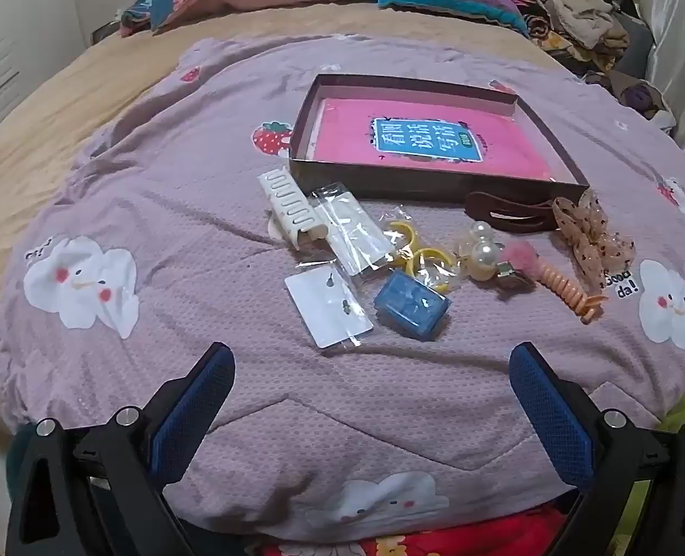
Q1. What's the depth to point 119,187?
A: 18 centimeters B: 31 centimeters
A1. B

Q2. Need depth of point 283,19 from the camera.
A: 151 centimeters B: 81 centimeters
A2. B

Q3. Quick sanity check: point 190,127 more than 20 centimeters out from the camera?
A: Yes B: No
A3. A

